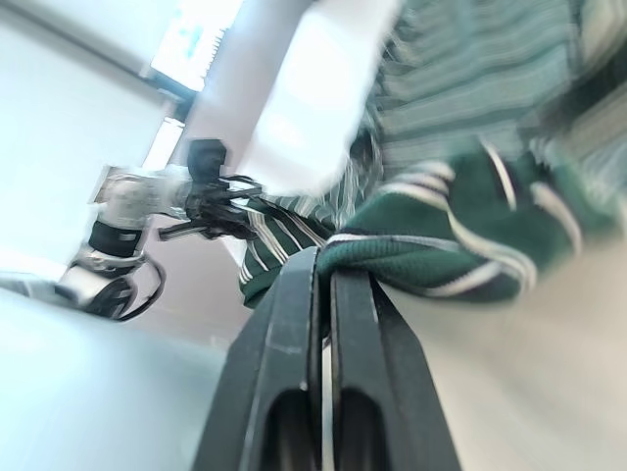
Estimate the camera's range to the point at <504, 448>.
=> 14.6 cm
How far away does the point at <578, 64> sit from the point where this was shot?
=> 15.5 cm
Is the point at <341, 263> further away from the camera than the point at <483, 415>? Reply YES or NO.
=> NO
Depth estimate for the point at <344, 340>, please.
=> 6.0 cm
From where this photo was taken, how far away is the point at <308, 279>?
=> 7.3 cm
The point at <483, 415> and the point at <308, 279>: distance?
=> 14.8 cm
I'd like the distance from the camera to the point at <345, 274>.
=> 7.4 cm
Q: distance between the point at <341, 263> and the point at <578, 64>?
=> 18.5 cm
